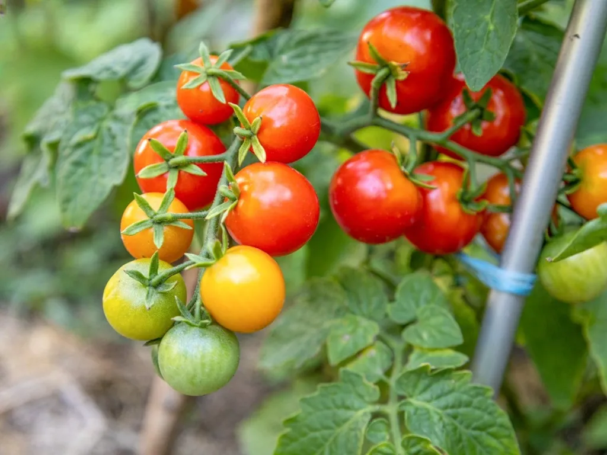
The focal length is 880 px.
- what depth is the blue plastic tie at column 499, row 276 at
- 0.314 m
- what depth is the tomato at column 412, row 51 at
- 0.306 m
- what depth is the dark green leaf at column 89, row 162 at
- 0.346 m
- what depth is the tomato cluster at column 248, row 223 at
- 0.263 m
